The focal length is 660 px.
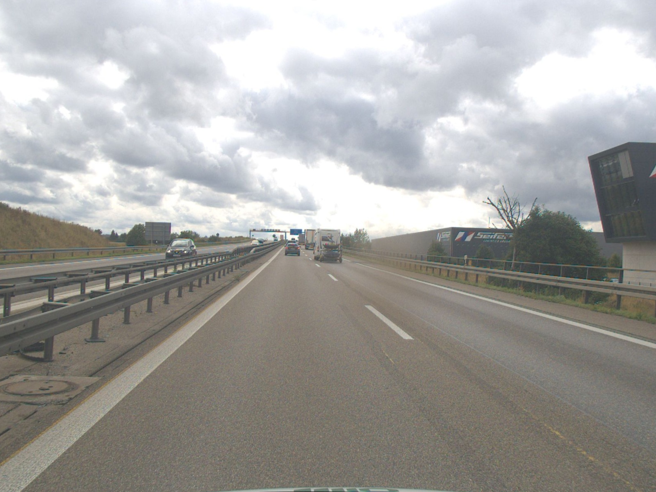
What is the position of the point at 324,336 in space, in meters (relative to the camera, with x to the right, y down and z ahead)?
(-0.05, 1.44, 11.03)

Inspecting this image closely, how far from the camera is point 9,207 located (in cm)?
7183

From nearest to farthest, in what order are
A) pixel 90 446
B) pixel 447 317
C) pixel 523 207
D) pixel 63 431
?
pixel 90 446 → pixel 63 431 → pixel 447 317 → pixel 523 207

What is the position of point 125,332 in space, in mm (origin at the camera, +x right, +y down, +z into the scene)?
(-3441, 1400, 11156)

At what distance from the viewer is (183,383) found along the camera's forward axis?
7.22m

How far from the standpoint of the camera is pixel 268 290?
21.5 metres

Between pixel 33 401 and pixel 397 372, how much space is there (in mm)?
3992

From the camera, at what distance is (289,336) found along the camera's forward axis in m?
10.9

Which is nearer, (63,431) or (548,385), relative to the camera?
(63,431)

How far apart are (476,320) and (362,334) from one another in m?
3.57

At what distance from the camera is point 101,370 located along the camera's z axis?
8009 millimetres

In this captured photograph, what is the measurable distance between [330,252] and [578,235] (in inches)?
1028

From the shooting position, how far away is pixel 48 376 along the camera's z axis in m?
7.38

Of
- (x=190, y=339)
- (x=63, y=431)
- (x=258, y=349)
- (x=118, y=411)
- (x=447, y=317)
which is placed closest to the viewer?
(x=63, y=431)

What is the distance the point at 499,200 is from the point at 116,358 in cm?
3008

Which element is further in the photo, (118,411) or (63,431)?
(118,411)

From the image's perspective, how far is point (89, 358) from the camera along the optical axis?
8624mm

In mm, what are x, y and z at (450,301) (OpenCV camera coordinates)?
(3390, 1481, 18407)

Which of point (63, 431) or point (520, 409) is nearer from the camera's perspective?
point (63, 431)

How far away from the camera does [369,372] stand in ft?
26.2

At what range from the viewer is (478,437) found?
5.38m

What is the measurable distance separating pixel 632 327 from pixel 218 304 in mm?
9233

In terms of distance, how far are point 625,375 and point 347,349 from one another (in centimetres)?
364
